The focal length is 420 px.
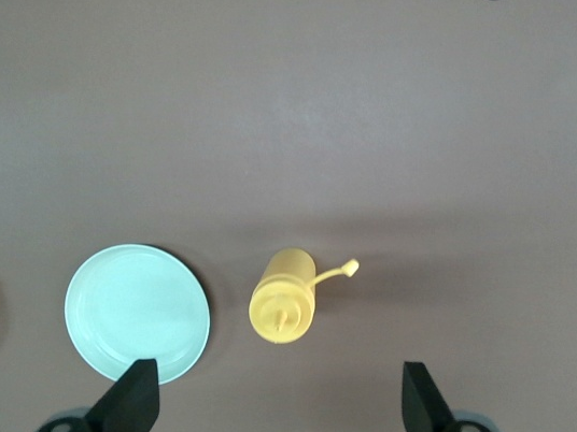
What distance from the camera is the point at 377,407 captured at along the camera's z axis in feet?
1.870

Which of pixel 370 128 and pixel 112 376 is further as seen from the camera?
pixel 112 376

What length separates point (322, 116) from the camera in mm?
530

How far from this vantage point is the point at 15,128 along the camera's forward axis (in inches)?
22.76

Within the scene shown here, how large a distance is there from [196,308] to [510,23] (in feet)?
1.776

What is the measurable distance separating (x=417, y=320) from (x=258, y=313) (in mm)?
257

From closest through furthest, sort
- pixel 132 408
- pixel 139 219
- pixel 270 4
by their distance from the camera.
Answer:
1. pixel 132 408
2. pixel 270 4
3. pixel 139 219

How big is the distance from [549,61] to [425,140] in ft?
0.576

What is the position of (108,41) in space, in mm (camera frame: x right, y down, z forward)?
(-232, -226, 549)

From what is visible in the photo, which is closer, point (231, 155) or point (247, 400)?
point (231, 155)

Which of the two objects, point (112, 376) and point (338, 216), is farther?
point (112, 376)

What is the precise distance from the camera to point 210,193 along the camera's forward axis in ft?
1.834

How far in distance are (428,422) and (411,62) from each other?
1.584ft

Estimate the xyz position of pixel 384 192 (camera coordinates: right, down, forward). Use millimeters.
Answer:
(125, -30, 533)

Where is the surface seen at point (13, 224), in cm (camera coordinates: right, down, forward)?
(-38.1, 1.1, 59.5)

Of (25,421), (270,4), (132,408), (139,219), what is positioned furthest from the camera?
(25,421)

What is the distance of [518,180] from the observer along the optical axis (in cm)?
51.2

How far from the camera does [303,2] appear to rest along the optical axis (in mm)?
516

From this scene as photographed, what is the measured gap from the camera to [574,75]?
0.490 meters

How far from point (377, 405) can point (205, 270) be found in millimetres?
304

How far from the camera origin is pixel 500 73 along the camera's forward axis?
1.640 ft

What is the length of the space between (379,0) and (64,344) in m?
0.634

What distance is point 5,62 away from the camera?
22.37 inches
